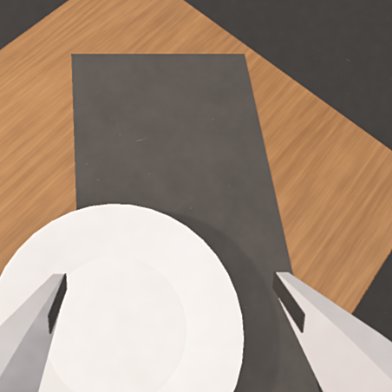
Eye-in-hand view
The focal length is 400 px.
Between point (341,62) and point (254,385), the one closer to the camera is point (254,385).
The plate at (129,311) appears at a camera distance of 0.422 m.
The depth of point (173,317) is 0.431 m.
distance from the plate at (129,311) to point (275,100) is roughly 0.346 m
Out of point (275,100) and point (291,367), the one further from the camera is point (275,100).
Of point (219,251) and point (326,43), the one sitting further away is point (326,43).
